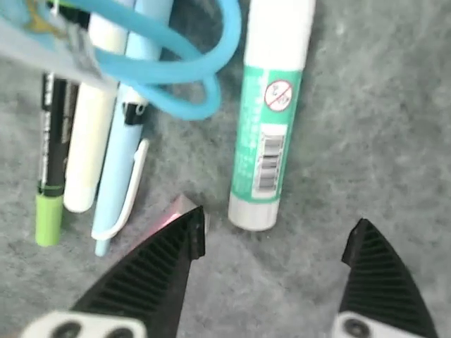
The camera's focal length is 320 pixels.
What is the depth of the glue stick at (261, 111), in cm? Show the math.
Physical span ≈ 2.1 cm
Opposite edges: (239, 108), (294, 117)
Span in pixels = √((294 - 239)² + (117 - 108)²) = 56 px
Depth = focal length × physical span / span in pixels = 320 × 2.1 / 56 = 12.0 cm
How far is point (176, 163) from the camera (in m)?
0.137
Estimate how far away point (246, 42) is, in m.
0.119
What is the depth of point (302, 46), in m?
0.110
